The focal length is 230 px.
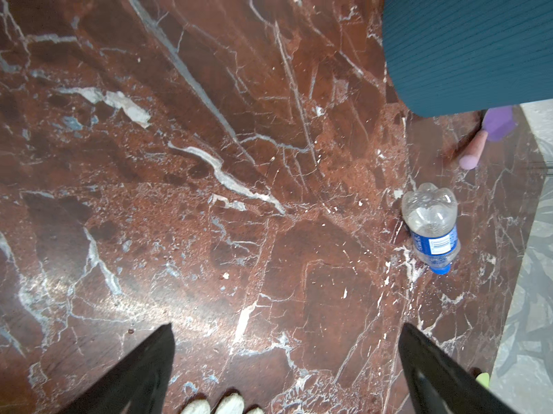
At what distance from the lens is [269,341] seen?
0.259 meters

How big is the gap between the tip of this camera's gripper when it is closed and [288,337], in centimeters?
19.8

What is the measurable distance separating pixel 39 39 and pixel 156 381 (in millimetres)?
211

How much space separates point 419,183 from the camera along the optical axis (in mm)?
359

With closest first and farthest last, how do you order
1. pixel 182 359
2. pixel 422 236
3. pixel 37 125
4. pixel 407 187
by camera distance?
1. pixel 37 125
2. pixel 182 359
3. pixel 422 236
4. pixel 407 187

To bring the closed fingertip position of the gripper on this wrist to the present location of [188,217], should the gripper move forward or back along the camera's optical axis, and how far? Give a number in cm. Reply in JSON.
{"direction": "forward", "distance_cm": 11.6}

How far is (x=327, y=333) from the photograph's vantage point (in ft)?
0.974

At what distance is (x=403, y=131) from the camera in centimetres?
33.2

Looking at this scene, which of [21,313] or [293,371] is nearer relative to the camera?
[21,313]

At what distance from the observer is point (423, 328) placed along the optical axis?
0.399m

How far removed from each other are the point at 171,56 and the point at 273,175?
129mm

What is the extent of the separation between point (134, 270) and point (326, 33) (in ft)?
0.967

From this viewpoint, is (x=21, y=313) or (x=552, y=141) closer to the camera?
(x=21, y=313)

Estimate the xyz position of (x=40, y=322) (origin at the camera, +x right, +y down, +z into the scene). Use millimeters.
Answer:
(-167, 77, 172)

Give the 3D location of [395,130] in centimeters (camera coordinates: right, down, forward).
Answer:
(17.1, -10.2, 32.5)

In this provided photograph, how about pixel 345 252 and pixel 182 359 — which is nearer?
pixel 182 359

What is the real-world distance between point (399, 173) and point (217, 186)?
0.264 metres

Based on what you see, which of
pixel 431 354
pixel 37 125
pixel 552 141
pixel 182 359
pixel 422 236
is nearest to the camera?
pixel 431 354

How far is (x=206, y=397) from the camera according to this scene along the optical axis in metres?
0.231

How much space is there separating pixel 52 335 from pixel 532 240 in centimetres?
99.9

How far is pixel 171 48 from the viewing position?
0.635 ft

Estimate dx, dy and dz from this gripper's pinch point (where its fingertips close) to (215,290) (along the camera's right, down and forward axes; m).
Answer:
(-0.061, 0.024, 0.133)

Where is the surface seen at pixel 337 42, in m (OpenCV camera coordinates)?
(0.071, -0.179, 0.267)

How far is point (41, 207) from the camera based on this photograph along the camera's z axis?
0.168 m

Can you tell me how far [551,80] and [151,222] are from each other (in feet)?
1.251

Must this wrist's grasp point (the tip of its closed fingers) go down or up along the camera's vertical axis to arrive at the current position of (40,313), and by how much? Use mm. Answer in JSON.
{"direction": "down", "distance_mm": 20}

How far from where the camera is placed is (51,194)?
0.169m
